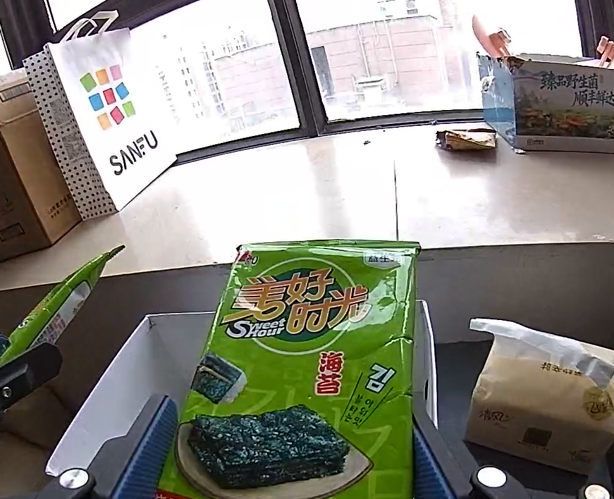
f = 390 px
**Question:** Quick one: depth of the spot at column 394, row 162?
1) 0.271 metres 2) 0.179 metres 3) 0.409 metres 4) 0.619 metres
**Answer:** 4

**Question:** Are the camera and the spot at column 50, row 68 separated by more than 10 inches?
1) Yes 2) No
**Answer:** 1

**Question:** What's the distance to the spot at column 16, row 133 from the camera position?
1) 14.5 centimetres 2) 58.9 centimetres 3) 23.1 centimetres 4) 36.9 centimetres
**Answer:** 2

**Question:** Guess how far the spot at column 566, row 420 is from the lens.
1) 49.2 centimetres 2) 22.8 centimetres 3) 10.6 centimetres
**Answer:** 2

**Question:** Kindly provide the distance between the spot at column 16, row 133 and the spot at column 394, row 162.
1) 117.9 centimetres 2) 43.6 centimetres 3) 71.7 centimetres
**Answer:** 3

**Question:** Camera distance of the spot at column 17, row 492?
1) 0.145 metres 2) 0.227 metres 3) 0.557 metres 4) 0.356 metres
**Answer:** 3

